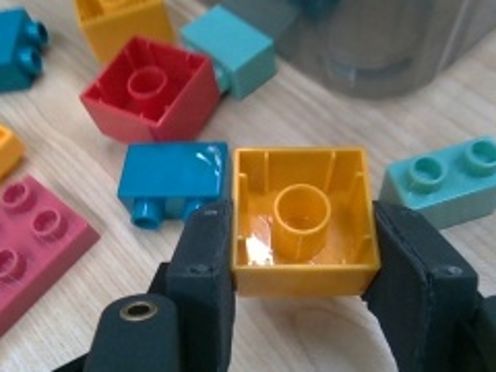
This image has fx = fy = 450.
When adding a border on one side to centre the light teal block located at <449, 178>, which side gets the border, left or right? Right
If this photo were turned upside down, would the light teal block located at <449, 178> show up to the left or right of the red block located at <147, 89>? Left
Suppose I flip the picture like a mirror. Where does the red block located at <147, 89> land relative to the dark teal block located at <3, 48>: right or left? Left
If the blue block located at <170, 178> were knocked straight sideways toward the farther of the photo's left and right edges, which edge would it head for, right or left? Right
To touch the dark teal block located at <3, 48> and then the blue block located at <170, 178>, should the gripper travel to the right or left? Right
